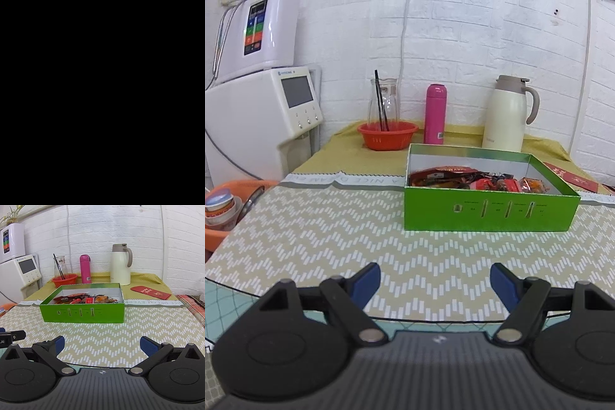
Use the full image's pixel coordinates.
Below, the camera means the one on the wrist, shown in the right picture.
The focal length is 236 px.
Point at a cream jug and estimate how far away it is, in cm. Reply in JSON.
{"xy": [509, 114], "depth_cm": 65.5}
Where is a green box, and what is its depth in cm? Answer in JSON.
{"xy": [489, 211], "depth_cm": 33.3}
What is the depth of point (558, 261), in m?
0.305
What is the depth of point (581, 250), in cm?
33.1
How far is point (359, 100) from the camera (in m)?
0.719
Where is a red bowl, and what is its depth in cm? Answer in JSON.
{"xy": [387, 136], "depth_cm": 61.2}
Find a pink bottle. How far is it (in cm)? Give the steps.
Position in the image: (435, 114)
Endpoints: (424, 113), (445, 114)
Span in the image = sqrt((445 - 424)**2 + (114 - 113)**2) = 21 px
Physical span ~ 6.4 cm
Distance = focal length * physical span / span in the image = 236 * 6.4 / 21 = 71.9 cm
